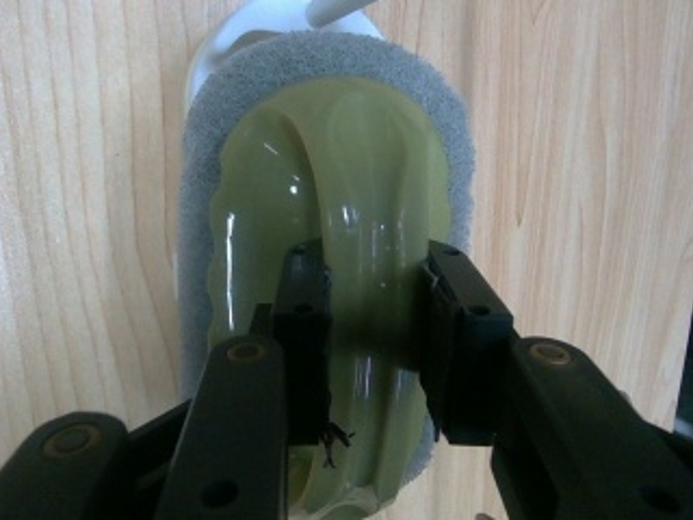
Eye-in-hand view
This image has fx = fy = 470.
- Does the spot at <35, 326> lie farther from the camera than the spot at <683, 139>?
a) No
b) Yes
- a)
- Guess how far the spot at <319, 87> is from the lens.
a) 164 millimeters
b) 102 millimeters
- b)
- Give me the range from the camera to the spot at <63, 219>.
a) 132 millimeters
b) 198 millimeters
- a)
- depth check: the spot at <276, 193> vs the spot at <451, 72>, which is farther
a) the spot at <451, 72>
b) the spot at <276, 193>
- a)
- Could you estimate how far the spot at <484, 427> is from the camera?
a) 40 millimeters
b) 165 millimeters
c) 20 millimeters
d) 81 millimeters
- d)
